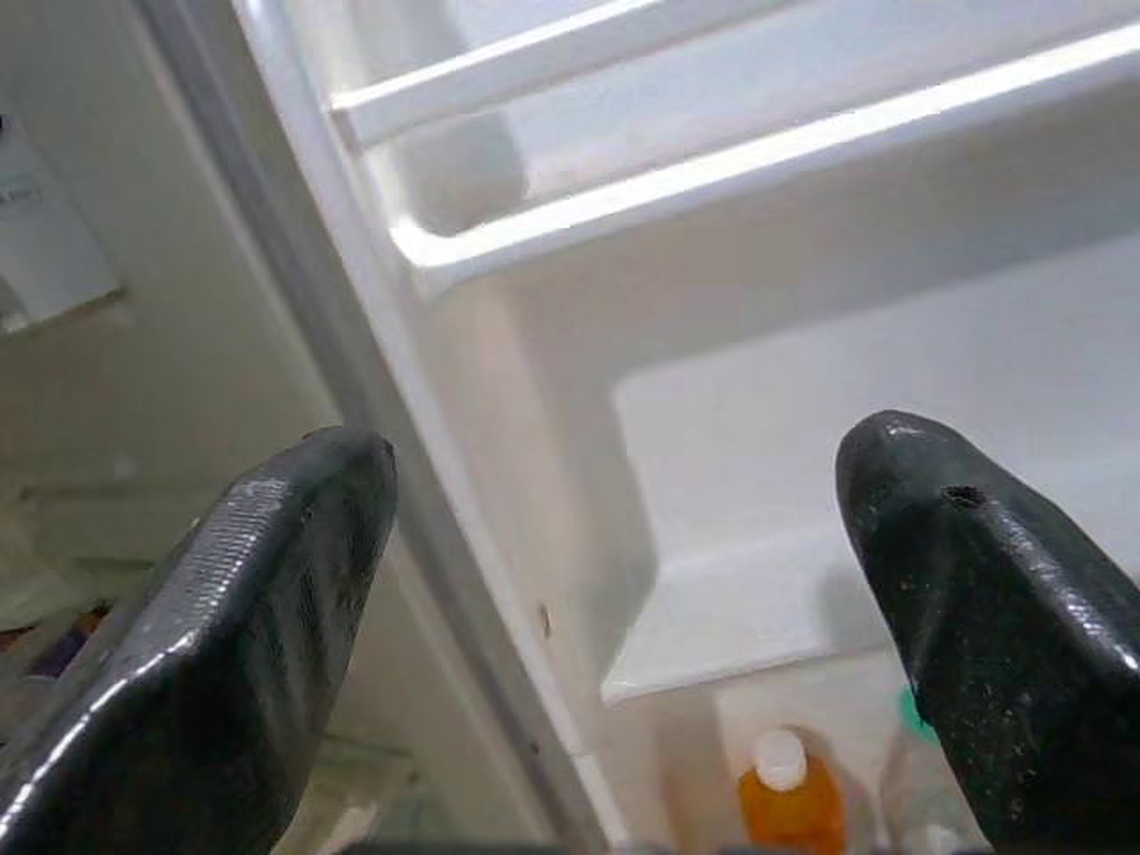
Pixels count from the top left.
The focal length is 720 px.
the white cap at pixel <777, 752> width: 3.1cm
